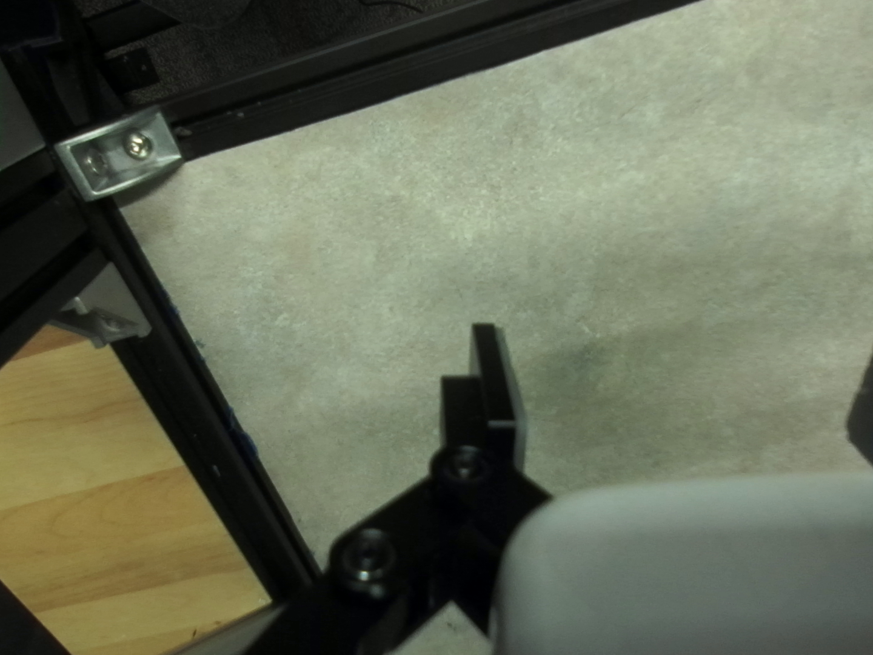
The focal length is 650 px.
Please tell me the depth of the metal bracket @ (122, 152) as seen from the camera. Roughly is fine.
8 inches
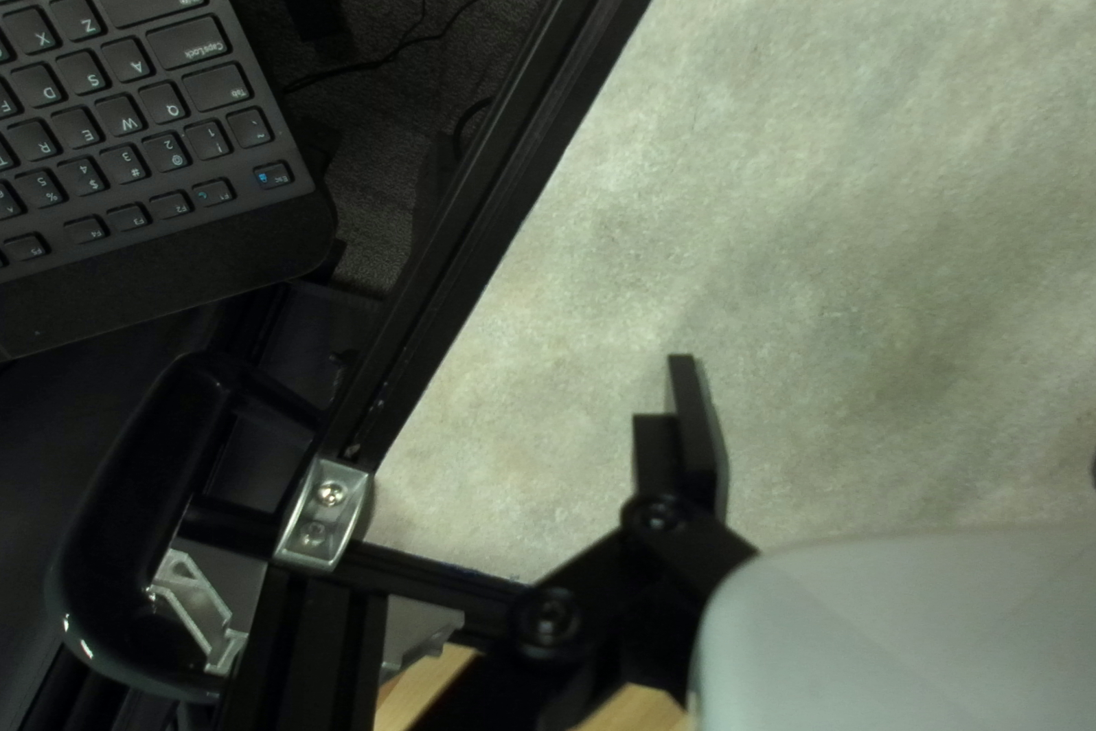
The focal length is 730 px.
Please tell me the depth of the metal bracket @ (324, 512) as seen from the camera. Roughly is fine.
9 inches
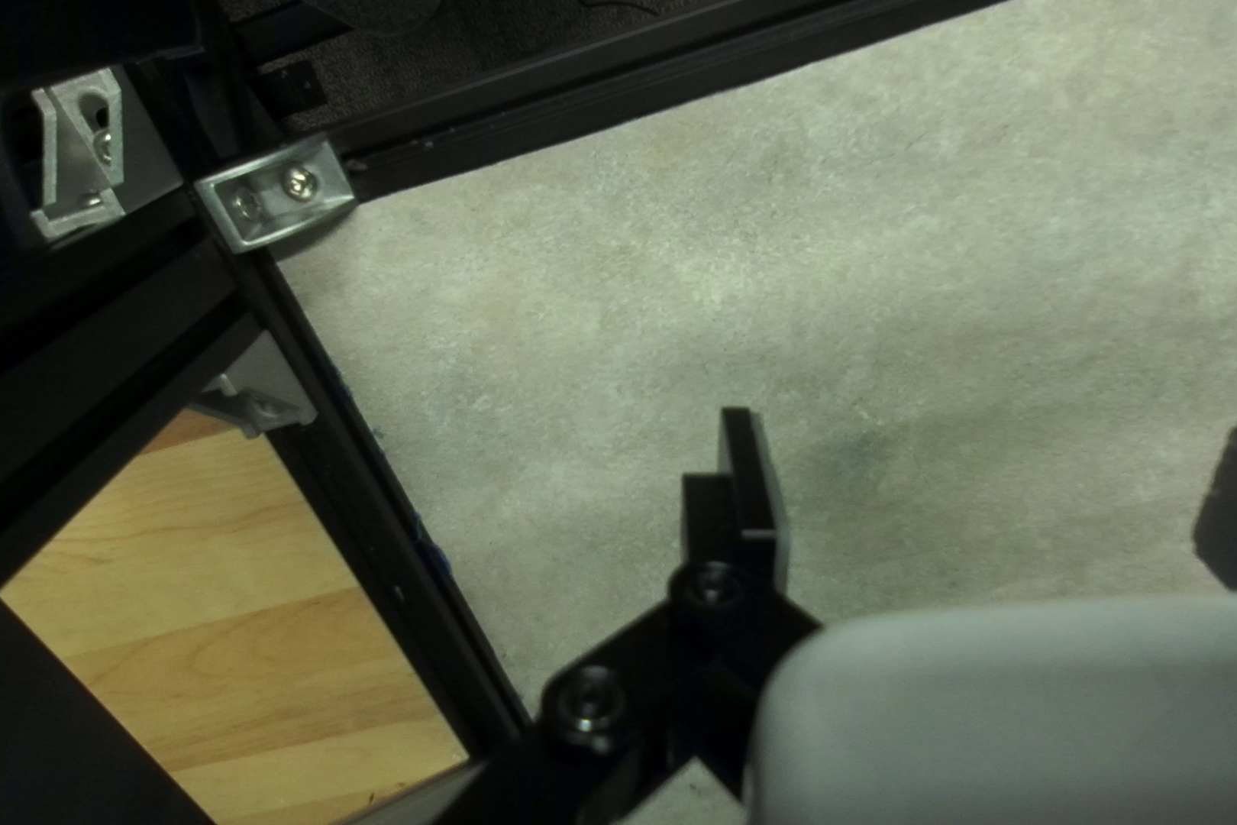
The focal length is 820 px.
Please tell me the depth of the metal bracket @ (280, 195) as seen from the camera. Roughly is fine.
8 inches
